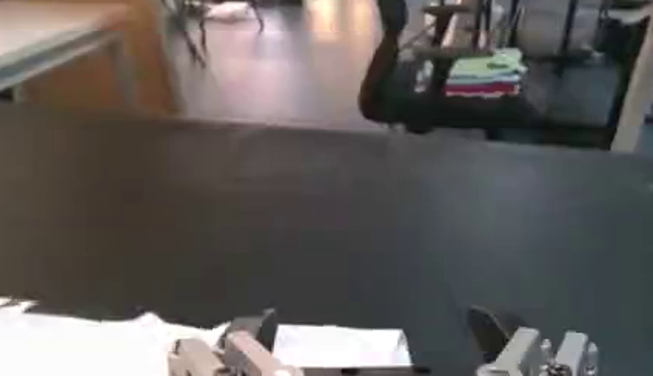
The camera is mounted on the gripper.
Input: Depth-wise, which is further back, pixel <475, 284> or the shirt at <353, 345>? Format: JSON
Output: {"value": "pixel <475, 284>"}
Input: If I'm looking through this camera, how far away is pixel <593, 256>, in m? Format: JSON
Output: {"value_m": 0.384}
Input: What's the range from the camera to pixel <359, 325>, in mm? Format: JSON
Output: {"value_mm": 334}
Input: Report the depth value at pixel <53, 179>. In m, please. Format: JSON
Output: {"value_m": 0.520}
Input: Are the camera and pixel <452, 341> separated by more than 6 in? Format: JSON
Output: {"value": true}
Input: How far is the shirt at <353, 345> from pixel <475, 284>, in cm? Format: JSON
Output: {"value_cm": 10.9}
